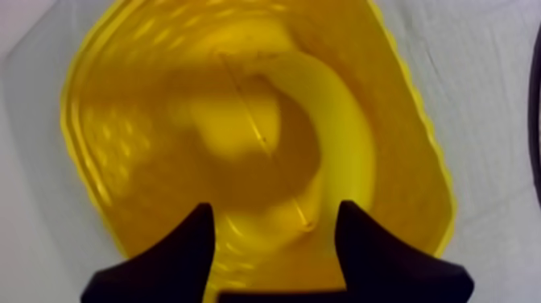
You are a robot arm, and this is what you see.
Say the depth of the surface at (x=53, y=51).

Approximately 288 mm

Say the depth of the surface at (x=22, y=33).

Approximately 287 mm

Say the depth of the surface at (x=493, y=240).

Approximately 250 mm

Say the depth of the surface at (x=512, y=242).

Approximately 246 mm

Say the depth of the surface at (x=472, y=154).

Approximately 241 mm

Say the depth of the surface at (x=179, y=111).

Approximately 247 mm

